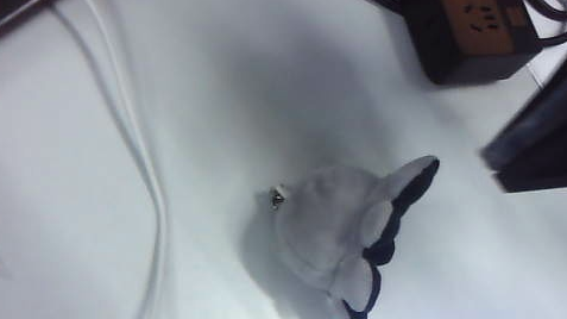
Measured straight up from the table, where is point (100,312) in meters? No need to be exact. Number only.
0.00
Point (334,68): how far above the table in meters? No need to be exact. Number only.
0.00
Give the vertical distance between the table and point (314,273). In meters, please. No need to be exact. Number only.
0.03
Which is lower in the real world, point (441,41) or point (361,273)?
point (441,41)
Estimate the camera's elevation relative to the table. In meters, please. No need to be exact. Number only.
0.26
